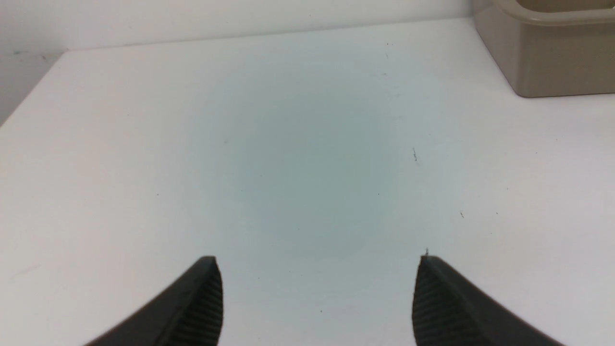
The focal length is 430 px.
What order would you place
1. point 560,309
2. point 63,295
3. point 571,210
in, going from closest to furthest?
point 560,309 < point 63,295 < point 571,210

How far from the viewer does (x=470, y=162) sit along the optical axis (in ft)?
1.138

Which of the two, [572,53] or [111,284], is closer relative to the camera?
[111,284]

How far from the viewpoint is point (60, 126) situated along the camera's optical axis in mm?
422

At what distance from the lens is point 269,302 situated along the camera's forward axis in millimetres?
265

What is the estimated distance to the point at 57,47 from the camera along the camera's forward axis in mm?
550

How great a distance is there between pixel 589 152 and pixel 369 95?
7.60 inches

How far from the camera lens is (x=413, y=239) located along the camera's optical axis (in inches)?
11.55

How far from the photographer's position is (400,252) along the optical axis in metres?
0.286

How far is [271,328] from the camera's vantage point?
252mm

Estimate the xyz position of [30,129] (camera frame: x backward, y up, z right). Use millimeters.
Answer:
(-423, 48, -270)

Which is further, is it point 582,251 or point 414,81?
point 414,81

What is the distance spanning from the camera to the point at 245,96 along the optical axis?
443mm

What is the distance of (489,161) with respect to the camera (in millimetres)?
346

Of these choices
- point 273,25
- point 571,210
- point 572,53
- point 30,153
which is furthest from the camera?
point 273,25

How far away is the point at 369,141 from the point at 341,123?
3.7cm

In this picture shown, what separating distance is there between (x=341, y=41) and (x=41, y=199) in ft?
1.168

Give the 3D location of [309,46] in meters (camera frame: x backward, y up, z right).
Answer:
(-0.516, 0.156, 0.000)

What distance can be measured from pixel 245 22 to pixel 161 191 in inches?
11.26

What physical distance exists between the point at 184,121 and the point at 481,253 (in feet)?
0.939

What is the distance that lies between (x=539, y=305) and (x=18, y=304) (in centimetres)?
31.8

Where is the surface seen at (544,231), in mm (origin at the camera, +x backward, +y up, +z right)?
(-292, -35, 157)

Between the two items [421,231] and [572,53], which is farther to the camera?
[572,53]
